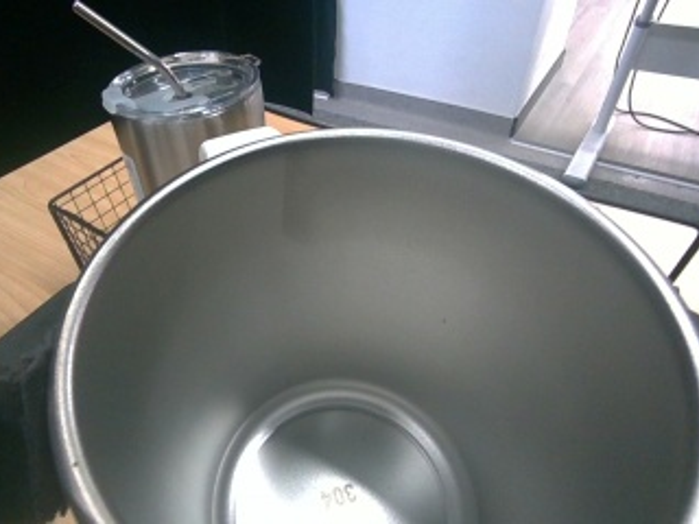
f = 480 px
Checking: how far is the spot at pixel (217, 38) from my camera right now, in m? 1.416 m
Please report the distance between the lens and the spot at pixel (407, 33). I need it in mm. 1842 mm
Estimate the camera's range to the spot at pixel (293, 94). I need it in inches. 60.3 in
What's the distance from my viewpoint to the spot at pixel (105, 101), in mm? 237 mm
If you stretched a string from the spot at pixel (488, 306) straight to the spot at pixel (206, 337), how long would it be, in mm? 56 mm
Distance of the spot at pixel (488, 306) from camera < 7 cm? nope
